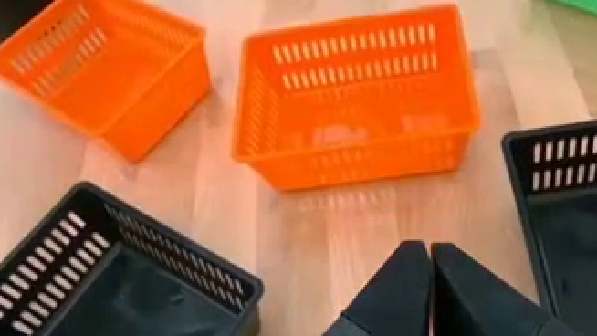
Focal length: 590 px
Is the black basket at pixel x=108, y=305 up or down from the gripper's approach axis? down
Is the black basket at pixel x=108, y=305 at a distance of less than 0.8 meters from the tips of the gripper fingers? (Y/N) Y
